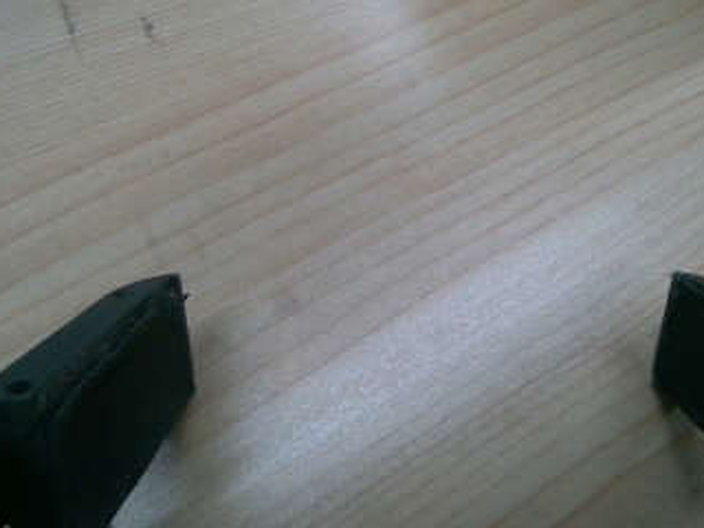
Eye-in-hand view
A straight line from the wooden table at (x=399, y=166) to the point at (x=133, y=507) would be 9 centimeters long.
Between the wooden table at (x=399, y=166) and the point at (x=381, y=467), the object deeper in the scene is the wooden table at (x=399, y=166).
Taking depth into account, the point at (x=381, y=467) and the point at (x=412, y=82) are 10 centimeters apart.
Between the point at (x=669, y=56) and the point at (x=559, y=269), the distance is 8 centimeters.
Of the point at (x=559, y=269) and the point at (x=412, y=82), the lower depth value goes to the point at (x=559, y=269).
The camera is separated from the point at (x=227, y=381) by 10 centimeters.
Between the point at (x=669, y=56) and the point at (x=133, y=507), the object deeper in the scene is the point at (x=669, y=56).
